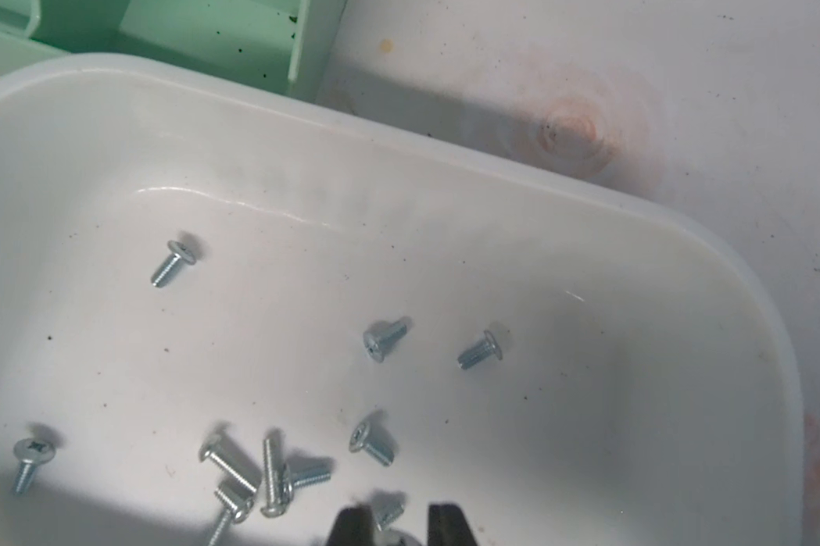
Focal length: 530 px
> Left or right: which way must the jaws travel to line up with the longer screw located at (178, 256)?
Left
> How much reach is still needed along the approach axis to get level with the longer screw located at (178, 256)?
About 11.1 centimetres
